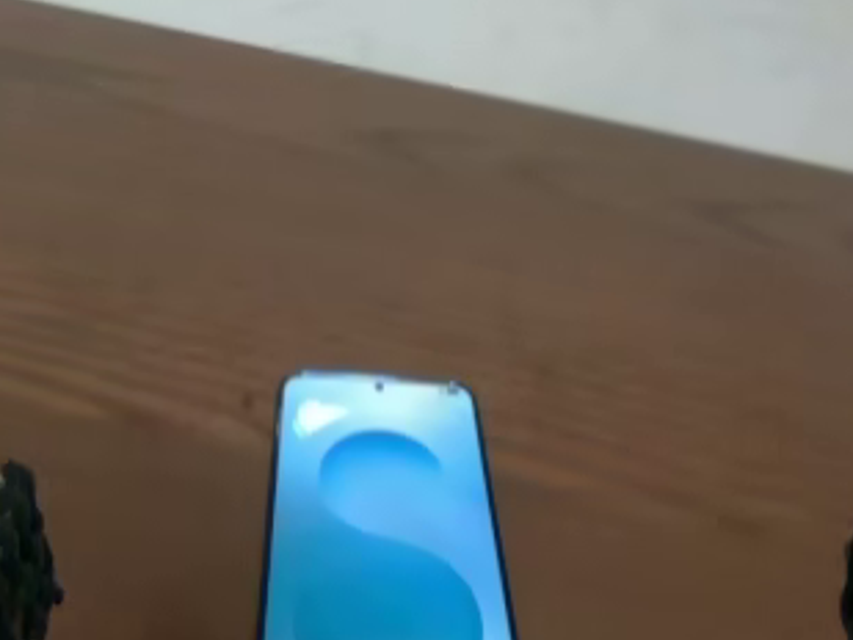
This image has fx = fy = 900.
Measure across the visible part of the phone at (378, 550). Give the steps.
Actual size ≈ 7.4 cm
Edges: (266, 550), (501, 550)
Size in the image = 501 - 266 = 235 px
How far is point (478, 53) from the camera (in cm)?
59.6
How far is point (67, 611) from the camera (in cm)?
25.3
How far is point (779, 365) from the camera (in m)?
0.42
